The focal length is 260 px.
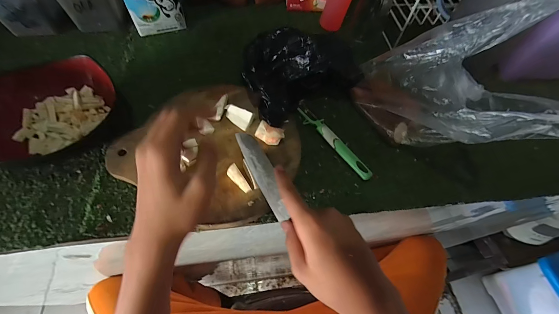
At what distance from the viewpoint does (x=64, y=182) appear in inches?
14.22

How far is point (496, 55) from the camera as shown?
0.522m

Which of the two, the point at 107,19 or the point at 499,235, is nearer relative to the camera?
the point at 107,19

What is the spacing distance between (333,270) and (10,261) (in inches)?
67.54

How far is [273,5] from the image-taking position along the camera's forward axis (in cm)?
62.0

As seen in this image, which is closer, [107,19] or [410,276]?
[107,19]

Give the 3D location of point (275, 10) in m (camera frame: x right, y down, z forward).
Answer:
(-0.008, -0.346, 0.613)

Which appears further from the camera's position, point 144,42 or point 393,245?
point 393,245

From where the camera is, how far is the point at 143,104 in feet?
1.449

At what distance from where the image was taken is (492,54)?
52.7 centimetres

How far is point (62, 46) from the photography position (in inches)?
20.11

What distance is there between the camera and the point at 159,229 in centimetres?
22.1

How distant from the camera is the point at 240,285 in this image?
1223 millimetres

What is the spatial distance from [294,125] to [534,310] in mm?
1359

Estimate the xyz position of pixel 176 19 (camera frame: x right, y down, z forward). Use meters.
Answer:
(-0.209, -0.280, 0.526)

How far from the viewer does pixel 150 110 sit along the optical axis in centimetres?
43.9

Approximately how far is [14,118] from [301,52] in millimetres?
431

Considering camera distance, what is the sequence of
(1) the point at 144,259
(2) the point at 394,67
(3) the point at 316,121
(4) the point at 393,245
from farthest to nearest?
(4) the point at 393,245 → (3) the point at 316,121 → (2) the point at 394,67 → (1) the point at 144,259

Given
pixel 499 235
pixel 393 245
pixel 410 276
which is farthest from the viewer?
pixel 499 235

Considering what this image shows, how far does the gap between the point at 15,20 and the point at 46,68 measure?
0.234 meters

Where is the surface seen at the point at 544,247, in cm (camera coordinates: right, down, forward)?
(99.1, 33.8, 96.9)

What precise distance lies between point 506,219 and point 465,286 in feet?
2.002

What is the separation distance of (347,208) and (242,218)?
14.7 centimetres
